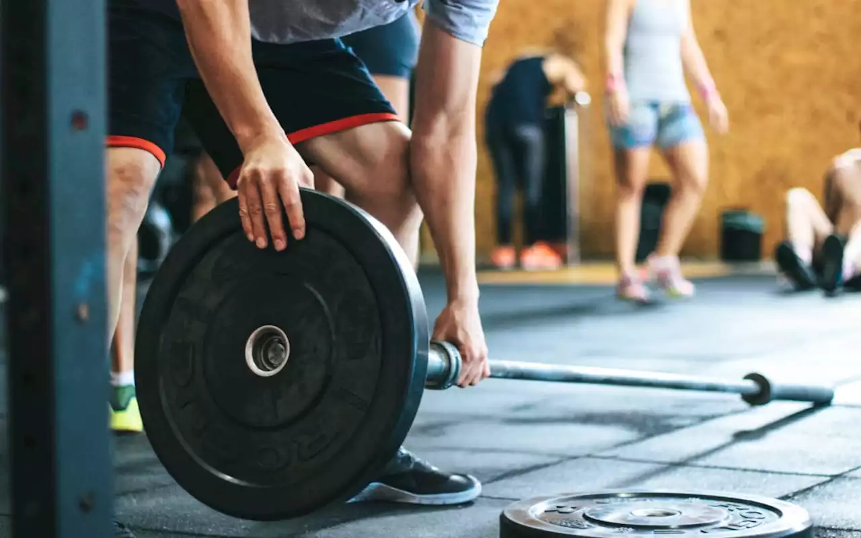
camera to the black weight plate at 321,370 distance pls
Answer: That's 2.44m.
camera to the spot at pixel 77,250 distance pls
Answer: That's 1.98m.
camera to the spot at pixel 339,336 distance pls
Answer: That's 2.43m.
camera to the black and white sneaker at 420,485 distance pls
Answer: That's 2.91m.
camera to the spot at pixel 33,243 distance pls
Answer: That's 1.97m.
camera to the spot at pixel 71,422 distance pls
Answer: That's 1.98m.
